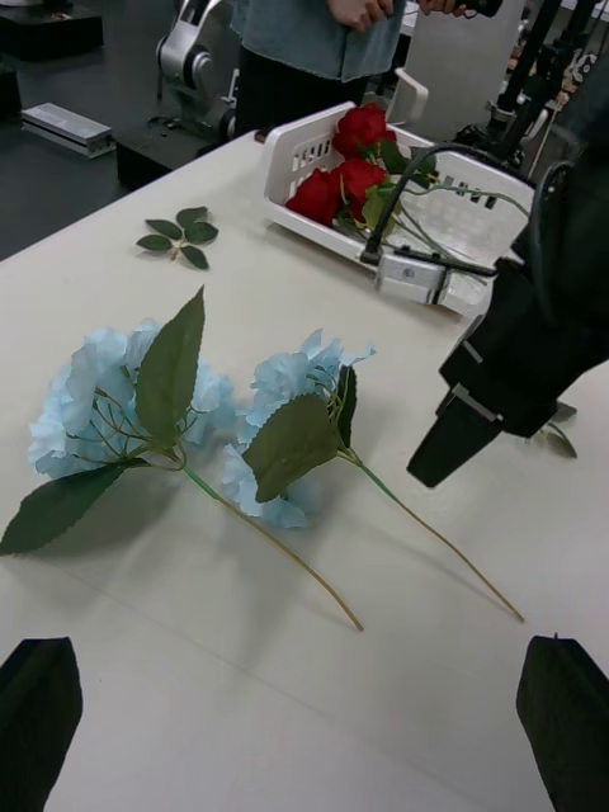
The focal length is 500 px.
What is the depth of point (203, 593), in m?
0.35
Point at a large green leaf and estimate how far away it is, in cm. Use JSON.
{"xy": [50, 511], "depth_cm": 34.6}
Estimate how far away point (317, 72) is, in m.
1.10
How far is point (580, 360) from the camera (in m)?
0.26
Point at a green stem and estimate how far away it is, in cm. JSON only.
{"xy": [193, 475], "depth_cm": 37.8}
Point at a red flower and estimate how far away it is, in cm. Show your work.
Location: (355, 131)
Opposite edges: (333, 141), (384, 119)
Apparent span = √((384 − 333)² + (141 − 119)²) = 56 px
True span ≈ 8.3 cm
Distance from the camera = focal length × true span / apparent span = 500 × 8.3 / 56 = 74.1 cm
